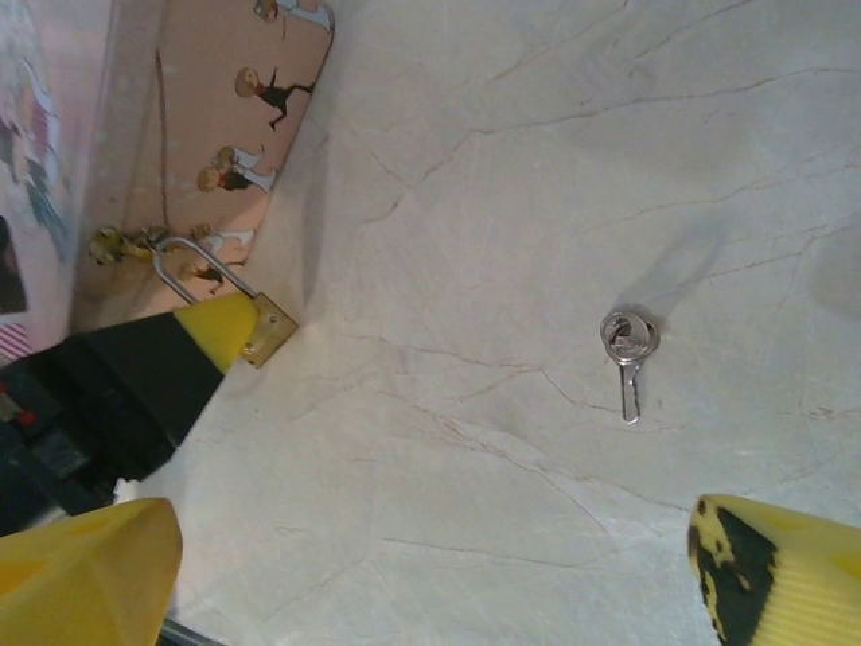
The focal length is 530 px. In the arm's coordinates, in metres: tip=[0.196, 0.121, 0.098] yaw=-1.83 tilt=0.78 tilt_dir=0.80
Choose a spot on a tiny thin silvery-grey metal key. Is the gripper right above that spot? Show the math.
Tiny thin silvery-grey metal key: at (626, 355)
Where the gripper would land: (627, 412)
Gap right in the image ≈ 0.000 m
Gap up in the image ≈ 0.017 m
Image right, in the arm's axes = (cos(yaw), sin(yaw)) = (cos(-1.83), sin(-1.83)) = (-0.256, -0.967)
Image up, in the arm's axes = (-sin(yaw), cos(yaw)) = (0.967, -0.256)
Move = gap right × image right + gap up × image up = 0.000 × (-0.256, -0.967) + 0.017 × (0.967, -0.256) = (0.016, -0.004) m
Goal = tip + move = (0.196, 0.121) + (0.016, -0.004) = (0.212, 0.117) m
Length of the move = √(0.016² + (-0.004)²) = 0.016 m
Lined up (within 0.02 m)? 0.016 < 0.02, so yes
